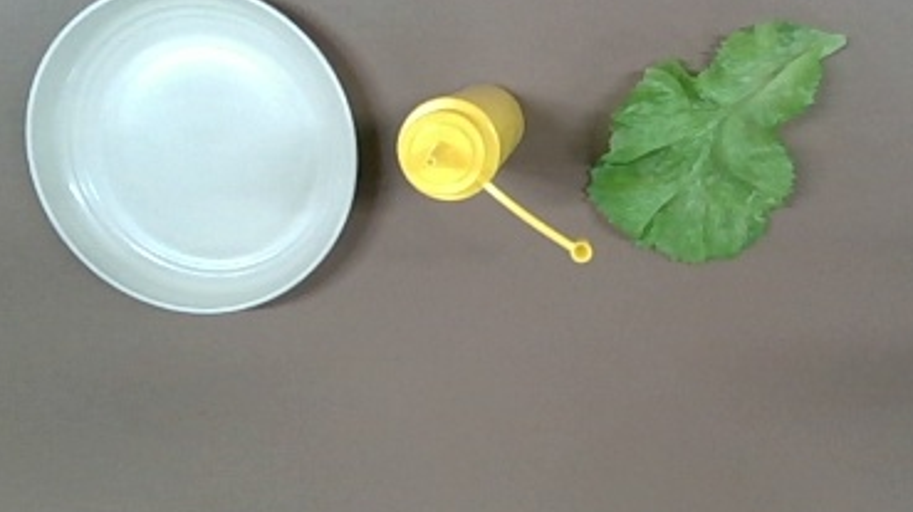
**Question:** Tap the leaf on its right side, camera view. Does the leaf end up closer or farther, relative to the yellow bottle @ <456, 137>?
[A] farther
[B] closer
**Answer:** B

**Question:** If the yellow bottle @ <456, 137> were pushed sideways until it fit snugly against the leaf, which way would it travel in the photo, right or left?
[A] left
[B] right
**Answer:** B

